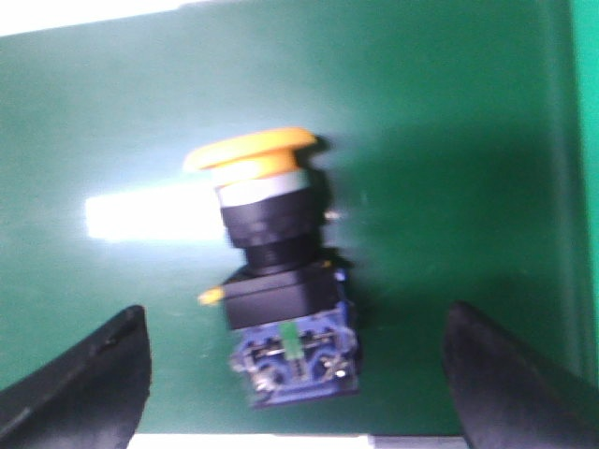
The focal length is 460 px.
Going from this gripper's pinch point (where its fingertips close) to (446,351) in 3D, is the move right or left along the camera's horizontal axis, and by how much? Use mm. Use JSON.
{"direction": "right", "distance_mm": 39}

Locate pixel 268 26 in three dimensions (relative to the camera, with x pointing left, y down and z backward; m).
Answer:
(0.010, -0.064, -0.158)

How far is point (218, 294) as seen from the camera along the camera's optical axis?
0.148 m

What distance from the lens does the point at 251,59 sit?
160 millimetres

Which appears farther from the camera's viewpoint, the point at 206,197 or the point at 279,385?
the point at 206,197

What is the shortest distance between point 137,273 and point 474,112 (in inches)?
5.10

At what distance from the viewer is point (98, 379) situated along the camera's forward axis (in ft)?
0.299

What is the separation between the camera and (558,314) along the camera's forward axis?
0.152 metres

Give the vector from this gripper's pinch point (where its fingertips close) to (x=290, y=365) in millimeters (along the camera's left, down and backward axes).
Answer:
(5, 12, -18)

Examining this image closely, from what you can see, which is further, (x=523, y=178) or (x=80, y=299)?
(x=80, y=299)

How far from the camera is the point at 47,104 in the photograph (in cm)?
17.0

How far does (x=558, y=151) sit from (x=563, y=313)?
0.174 feet

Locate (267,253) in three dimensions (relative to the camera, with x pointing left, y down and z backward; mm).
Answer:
(9, 12, -137)

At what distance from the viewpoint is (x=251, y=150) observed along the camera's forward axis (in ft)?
0.434

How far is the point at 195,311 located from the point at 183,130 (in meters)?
0.065

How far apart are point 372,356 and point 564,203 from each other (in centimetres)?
8.1

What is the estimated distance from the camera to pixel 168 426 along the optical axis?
0.170 metres

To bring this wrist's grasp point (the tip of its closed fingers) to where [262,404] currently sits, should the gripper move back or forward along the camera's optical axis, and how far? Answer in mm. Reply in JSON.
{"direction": "forward", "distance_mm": 20}

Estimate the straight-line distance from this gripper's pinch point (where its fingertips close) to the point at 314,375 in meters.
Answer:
0.023

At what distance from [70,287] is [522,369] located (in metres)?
0.152

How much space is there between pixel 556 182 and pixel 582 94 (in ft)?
0.093

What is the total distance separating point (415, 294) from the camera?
156 millimetres

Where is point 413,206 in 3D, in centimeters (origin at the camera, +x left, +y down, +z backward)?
(-3.9, -0.3, -15.5)

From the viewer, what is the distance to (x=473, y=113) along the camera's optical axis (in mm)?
152
